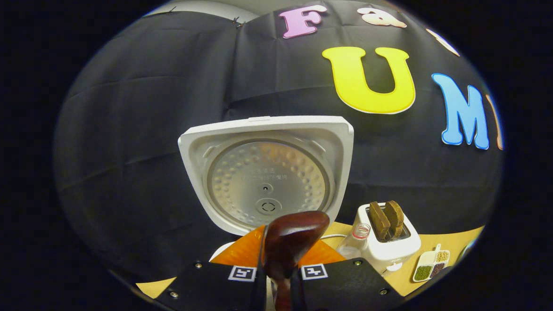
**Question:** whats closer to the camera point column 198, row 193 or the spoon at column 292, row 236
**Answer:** That's the spoon at column 292, row 236.

